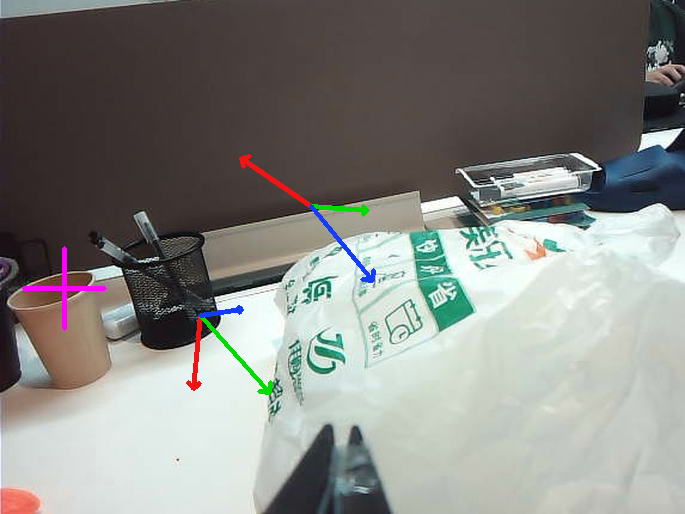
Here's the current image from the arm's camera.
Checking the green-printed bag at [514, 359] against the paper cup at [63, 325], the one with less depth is the green-printed bag.
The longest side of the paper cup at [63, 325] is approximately 11 centimeters.
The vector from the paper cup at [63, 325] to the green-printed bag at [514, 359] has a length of 42 centimeters.
